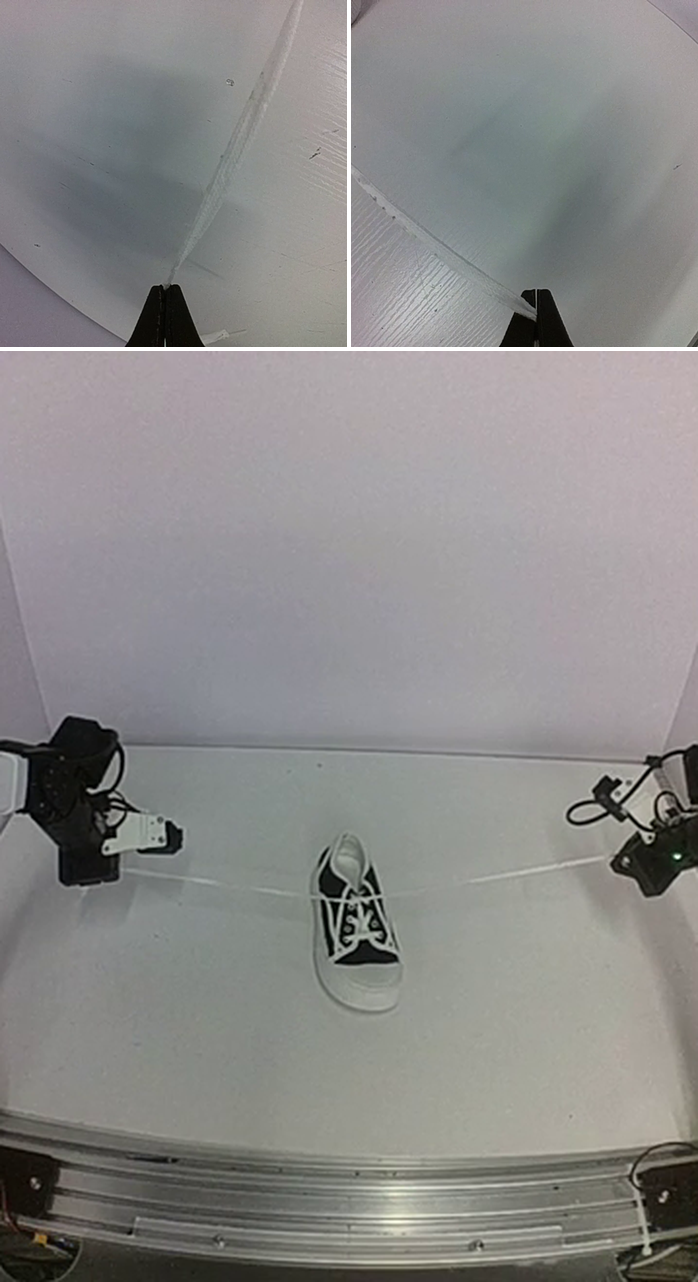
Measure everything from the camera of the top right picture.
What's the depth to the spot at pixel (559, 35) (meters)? 0.229 m
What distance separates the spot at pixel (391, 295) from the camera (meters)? 0.163 m
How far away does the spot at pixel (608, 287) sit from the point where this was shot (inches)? 7.1 in
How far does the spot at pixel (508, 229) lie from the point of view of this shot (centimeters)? 18.4 cm
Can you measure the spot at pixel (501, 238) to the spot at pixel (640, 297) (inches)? 5.1 in
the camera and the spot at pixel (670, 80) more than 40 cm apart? No
